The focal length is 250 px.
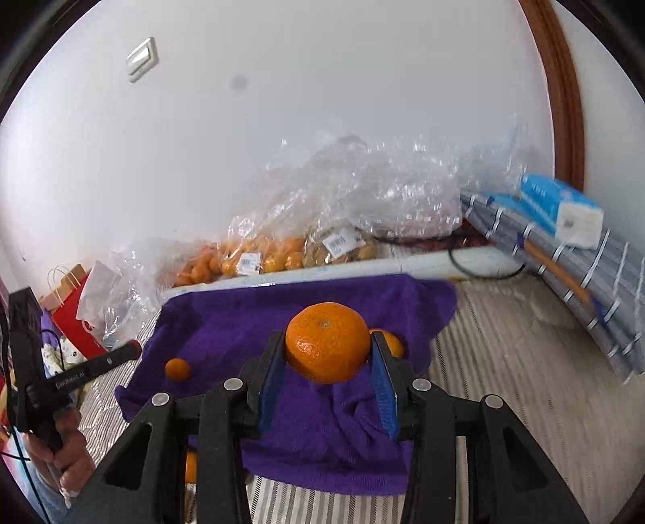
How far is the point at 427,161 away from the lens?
1.039 feet

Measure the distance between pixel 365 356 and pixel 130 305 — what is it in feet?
1.374

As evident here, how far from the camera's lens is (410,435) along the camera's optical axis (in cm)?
6.2

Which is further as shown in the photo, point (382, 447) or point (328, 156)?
point (328, 156)

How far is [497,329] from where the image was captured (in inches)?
8.18

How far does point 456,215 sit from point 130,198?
67.6cm

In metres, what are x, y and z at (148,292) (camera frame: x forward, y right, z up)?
(0.343, -0.306, -0.031)

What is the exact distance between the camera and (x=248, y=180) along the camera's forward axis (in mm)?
419

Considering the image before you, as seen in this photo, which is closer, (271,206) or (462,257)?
(462,257)

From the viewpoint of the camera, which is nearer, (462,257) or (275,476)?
(275,476)

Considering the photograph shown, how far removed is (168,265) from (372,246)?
0.348 metres

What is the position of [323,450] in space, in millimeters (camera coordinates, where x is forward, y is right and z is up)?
(159, -3, -138)

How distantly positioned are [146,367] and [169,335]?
0.061 m

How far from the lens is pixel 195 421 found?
0.200 feet

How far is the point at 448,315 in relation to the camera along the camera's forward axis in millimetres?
236

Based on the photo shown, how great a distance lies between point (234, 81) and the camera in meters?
0.312

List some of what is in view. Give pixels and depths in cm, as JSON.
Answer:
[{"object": "mandarin", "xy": [327, 342], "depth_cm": 10.3}]

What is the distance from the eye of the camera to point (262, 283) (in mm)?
321
